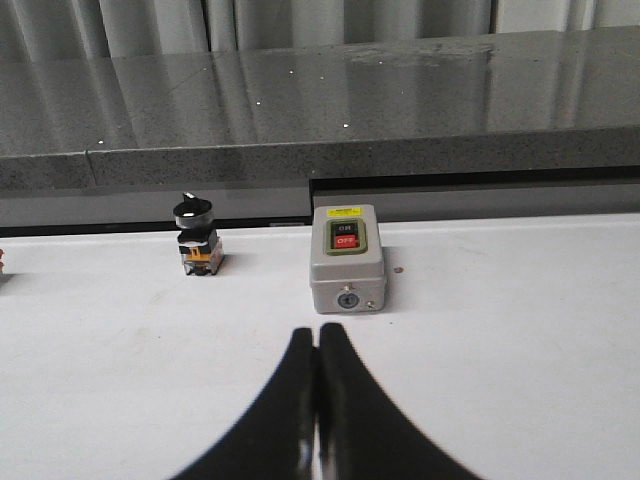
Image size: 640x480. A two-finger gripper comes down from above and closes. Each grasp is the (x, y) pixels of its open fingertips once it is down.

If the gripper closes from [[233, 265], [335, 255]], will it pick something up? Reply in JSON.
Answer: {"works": false, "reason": "finger_hits_object"}

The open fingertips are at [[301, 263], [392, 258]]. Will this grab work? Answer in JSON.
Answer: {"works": true}

